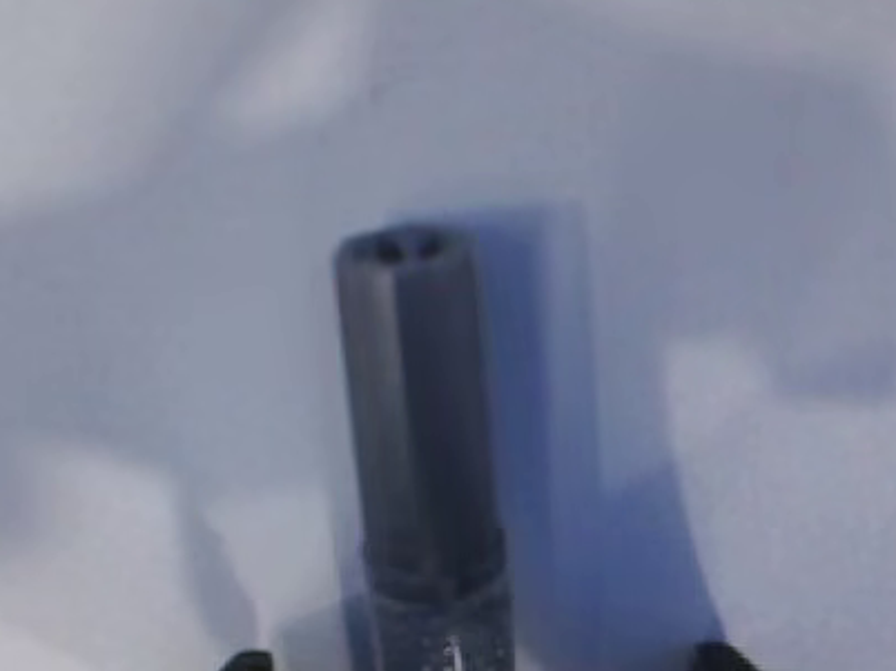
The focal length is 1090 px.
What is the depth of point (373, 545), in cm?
10.2
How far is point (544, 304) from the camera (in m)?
0.101
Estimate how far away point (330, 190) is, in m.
0.097
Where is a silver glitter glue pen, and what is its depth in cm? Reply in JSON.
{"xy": [406, 281], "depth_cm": 8.9}
